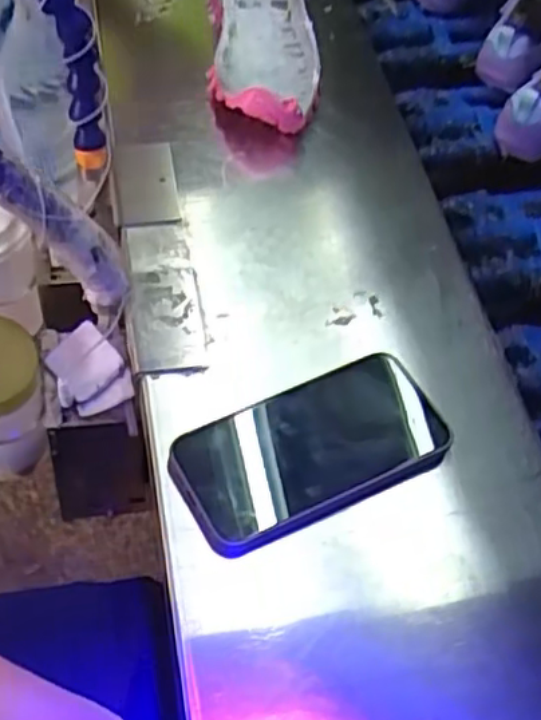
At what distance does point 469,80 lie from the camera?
81.6cm

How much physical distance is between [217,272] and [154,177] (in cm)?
10.8

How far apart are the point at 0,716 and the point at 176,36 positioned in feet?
2.541

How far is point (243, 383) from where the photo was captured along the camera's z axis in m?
0.507

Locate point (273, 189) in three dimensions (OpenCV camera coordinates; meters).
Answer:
(0.000, -0.134, 0.647)

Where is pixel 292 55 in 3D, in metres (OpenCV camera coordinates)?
(0.015, -0.262, 0.717)

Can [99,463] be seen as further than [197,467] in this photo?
Yes

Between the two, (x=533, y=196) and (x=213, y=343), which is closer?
(x=213, y=343)

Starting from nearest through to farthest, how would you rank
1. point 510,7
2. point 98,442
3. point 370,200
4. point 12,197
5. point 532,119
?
point 12,197, point 98,442, point 370,200, point 532,119, point 510,7

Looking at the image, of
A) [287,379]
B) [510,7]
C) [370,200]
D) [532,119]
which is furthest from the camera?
[510,7]

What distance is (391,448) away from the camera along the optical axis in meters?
0.482

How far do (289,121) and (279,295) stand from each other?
0.536 feet

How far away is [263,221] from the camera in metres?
0.618

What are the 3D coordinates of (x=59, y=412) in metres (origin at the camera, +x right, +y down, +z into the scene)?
(-0.153, 0.039, 0.552)

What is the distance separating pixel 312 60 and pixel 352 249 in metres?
0.198

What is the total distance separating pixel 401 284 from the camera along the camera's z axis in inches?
22.92

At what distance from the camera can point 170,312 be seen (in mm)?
539

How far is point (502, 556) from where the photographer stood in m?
0.471

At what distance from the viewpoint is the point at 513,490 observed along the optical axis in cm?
49.0

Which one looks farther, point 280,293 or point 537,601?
point 280,293

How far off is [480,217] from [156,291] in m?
0.297

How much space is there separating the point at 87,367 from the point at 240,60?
1.027ft

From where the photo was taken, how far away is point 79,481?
60.7cm
